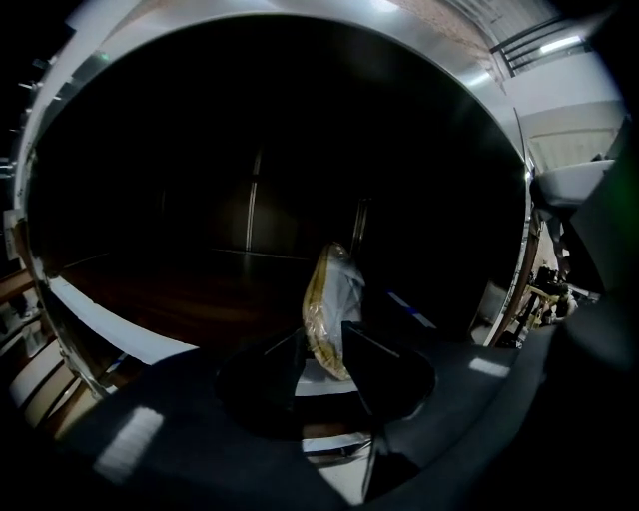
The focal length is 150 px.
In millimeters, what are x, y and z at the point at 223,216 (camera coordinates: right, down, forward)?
(-307, -109, 425)

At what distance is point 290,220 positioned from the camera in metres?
0.466

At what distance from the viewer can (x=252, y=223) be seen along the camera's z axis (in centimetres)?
44.5

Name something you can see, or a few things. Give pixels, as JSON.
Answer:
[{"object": "pale slipper", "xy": [329, 299]}]

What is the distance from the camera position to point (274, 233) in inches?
18.28

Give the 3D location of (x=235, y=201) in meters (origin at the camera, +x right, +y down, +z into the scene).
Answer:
(-0.264, -0.154, 0.422)

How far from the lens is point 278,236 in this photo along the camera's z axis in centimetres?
46.9

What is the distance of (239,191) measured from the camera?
0.419 meters

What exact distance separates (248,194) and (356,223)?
0.369 metres

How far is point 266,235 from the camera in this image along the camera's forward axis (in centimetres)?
46.1

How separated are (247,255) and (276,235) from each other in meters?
0.115

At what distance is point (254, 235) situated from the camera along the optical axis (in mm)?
454

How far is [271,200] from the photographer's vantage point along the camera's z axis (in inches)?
17.40
